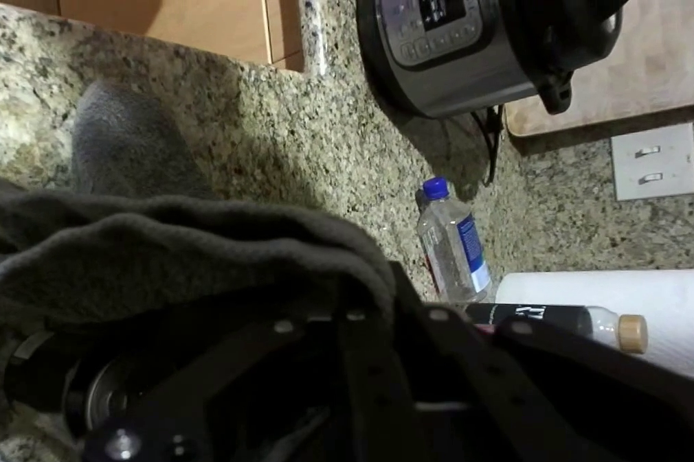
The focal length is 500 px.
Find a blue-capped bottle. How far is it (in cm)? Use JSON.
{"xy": [446, 224], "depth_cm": 67.4}
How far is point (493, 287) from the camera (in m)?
0.86
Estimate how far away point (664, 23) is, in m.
0.78
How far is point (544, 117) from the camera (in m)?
0.92
